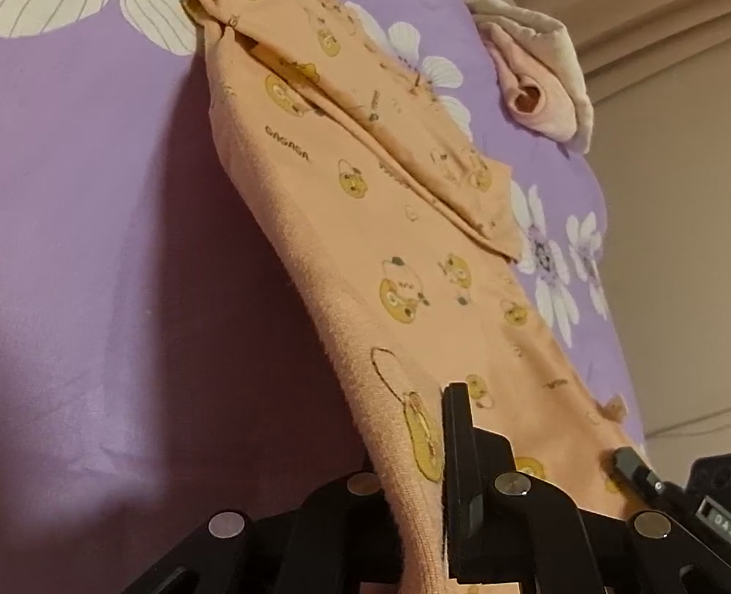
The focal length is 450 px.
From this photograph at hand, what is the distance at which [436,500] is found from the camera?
7.8 cm

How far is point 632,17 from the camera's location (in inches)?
44.95

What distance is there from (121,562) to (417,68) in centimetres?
51.3

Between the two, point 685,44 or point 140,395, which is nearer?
point 140,395

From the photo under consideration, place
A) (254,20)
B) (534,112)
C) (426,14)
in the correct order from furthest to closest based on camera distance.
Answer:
(534,112), (426,14), (254,20)

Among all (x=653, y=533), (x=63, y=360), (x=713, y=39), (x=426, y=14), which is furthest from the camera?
(x=713, y=39)

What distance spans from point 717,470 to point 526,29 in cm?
65.3

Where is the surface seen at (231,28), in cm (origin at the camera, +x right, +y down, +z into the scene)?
(-8.3, -15.0, 21.6)

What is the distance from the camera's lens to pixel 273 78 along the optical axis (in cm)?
24.2

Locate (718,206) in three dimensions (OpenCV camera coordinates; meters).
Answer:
(1.066, -0.275, 1.046)

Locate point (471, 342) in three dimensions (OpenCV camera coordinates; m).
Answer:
(0.072, 0.032, 0.303)

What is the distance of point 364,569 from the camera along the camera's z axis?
6.9 centimetres

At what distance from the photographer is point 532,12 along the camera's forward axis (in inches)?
22.77

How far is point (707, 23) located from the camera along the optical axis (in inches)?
42.51

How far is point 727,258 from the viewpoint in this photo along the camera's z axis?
3.233 feet

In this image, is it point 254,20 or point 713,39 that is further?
point 713,39

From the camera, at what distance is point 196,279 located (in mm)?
161

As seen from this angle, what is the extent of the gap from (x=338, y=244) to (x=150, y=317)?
11.8 cm

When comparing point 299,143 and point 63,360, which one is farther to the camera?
point 299,143

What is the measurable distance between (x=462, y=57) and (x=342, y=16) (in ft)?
0.839

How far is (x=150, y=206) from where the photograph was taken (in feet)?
0.508

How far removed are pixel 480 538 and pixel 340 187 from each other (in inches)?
8.68

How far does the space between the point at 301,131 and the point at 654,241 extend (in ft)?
4.292
